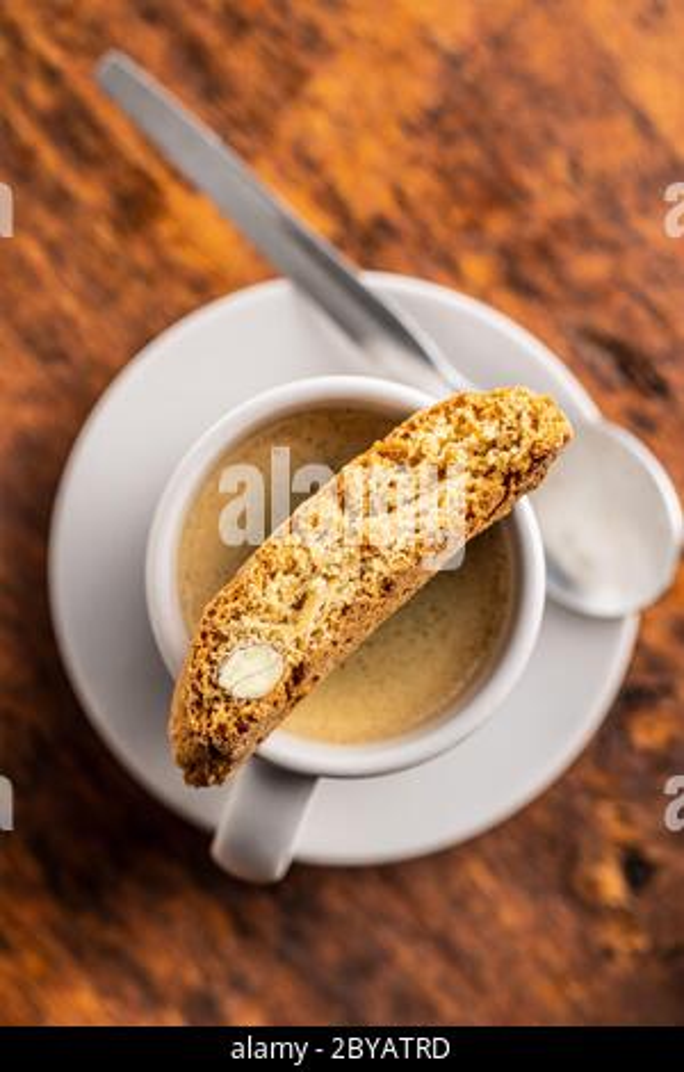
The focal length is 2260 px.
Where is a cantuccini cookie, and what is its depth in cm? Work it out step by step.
Pixel: (354, 566)
Edges: (172, 740), (532, 393)
Apparent size = √((532 − 172)² + (740 − 393)²) = 500 px
Actual size ≈ 8.1 cm
Distance from the camera = focal length × actual size ÷ apparent size = 2260 × 8.1 ÷ 500 = 36.6 cm
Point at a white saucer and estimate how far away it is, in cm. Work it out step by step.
Pixel: (119, 543)
Edges: (128, 366), (511, 813)
Apparent size = √((511 − 128)² + (813 − 366)²) = 589 px
Actual size ≈ 11.1 cm
Distance from the camera = focal length × actual size ÷ apparent size = 2260 × 11.1 ÷ 589 = 42.6 cm
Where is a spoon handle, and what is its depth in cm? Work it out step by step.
Pixel: (265, 220)
Edges: (101, 60), (461, 388)
Apparent size = √((461 − 101)² + (388 − 60)²) = 487 px
Actual size ≈ 9.4 cm
Distance from the camera = focal length × actual size ÷ apparent size = 2260 × 9.4 ÷ 487 = 43.6 cm
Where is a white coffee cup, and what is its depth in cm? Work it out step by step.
Pixel: (297, 756)
Edges: (274, 879), (324, 377)
Apparent size = √((324 − 274)² + (879 − 377)²) = 504 px
Actual size ≈ 9.0 cm
Distance from the camera = focal length × actual size ÷ apparent size = 2260 × 9.0 ÷ 504 = 40.4 cm
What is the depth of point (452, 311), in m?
0.425
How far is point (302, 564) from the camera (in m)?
0.364
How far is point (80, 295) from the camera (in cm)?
44.2
